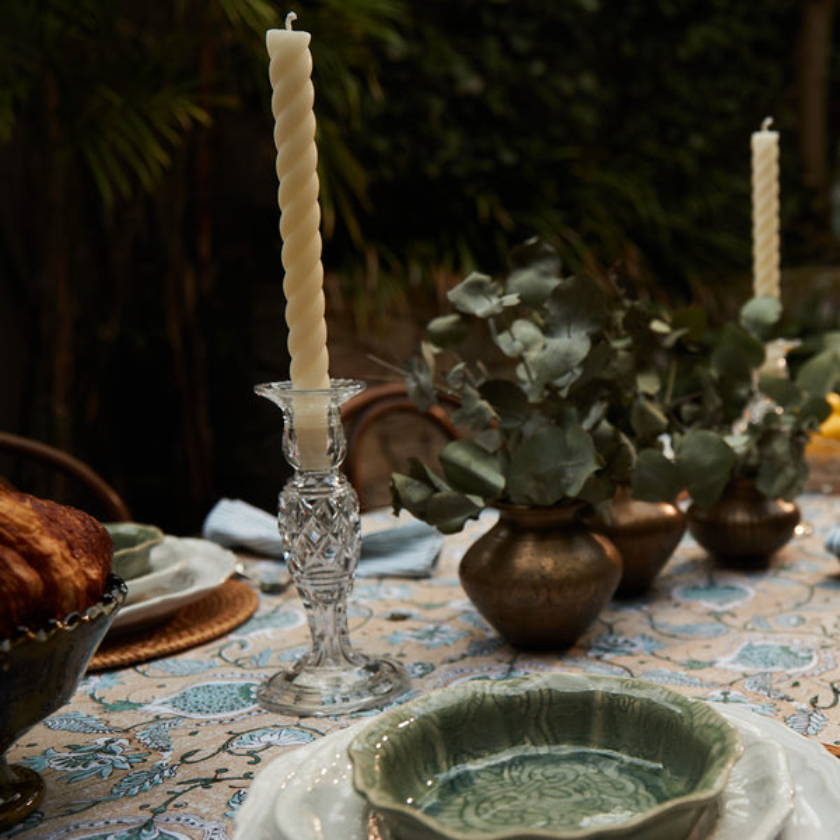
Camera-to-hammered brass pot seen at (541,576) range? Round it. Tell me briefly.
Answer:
Roughly 94 cm from the viewpoint.
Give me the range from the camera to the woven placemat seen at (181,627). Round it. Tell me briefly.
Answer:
Roughly 104 cm from the viewpoint.
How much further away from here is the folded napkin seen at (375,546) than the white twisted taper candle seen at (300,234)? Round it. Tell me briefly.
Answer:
32 cm behind.
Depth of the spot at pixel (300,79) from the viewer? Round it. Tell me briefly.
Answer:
Around 86 cm.
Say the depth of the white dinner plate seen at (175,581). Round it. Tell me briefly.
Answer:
Its depth is about 109 cm.
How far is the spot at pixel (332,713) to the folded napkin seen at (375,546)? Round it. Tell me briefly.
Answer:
Around 32 cm, point to point.
